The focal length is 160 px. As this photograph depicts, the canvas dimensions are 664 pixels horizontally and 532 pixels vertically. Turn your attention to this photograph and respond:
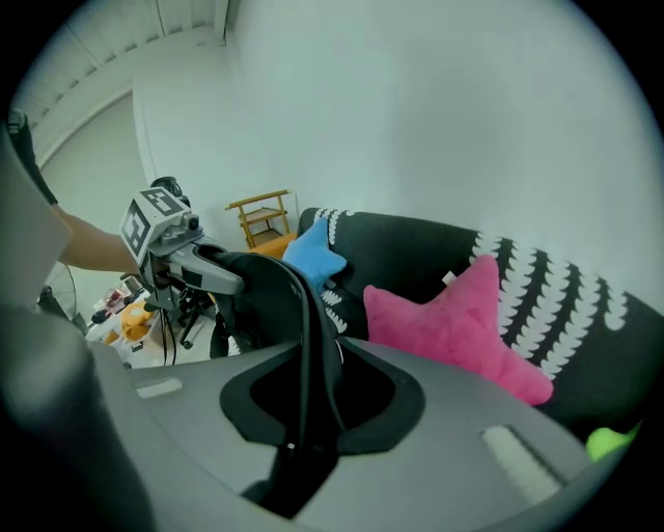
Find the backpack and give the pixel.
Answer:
[259, 307]

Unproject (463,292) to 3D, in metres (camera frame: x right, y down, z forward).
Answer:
(0.190, 0.041, 0.188)

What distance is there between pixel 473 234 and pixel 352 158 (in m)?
0.38

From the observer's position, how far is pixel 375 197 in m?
0.42

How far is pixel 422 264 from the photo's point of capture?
29.9 centimetres

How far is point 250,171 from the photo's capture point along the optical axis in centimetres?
118.0

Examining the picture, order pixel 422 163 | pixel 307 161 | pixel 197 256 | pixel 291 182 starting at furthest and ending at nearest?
pixel 291 182 → pixel 307 161 → pixel 422 163 → pixel 197 256

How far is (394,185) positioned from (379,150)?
0.10m

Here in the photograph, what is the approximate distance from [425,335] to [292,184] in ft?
3.03

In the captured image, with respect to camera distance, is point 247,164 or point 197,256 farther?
point 247,164

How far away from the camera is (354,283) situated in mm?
502

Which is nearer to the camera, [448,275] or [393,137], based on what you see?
[448,275]

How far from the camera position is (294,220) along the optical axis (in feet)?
3.32

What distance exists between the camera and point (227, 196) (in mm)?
1175

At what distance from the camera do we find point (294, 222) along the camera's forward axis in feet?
3.34

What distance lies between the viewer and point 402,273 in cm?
34.4

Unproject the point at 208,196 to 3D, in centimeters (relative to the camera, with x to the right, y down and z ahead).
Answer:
(-107.4, -58.1, 109.2)

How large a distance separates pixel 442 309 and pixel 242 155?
1640 mm
